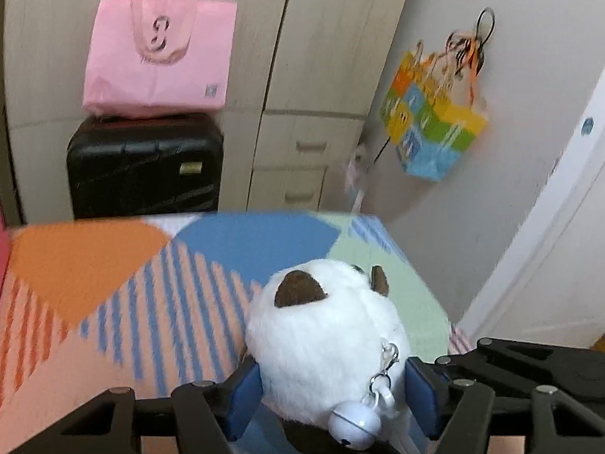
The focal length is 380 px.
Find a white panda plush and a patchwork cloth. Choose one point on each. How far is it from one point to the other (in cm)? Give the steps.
White panda plush: at (324, 327), depth ~ 14.0 cm
Patchwork cloth: at (142, 304), depth ~ 24.4 cm
Difference across the image ~ 12.9 cm
Depth difference = 24.4 - 14.0 = 10.4 cm
Distance = sqrt(difference across the image**2 + depth difference**2) = sqrt(12.9**2 + 10.4**2) = 16.6 cm
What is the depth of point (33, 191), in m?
0.778
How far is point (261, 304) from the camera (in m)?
0.153
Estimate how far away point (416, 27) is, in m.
0.880
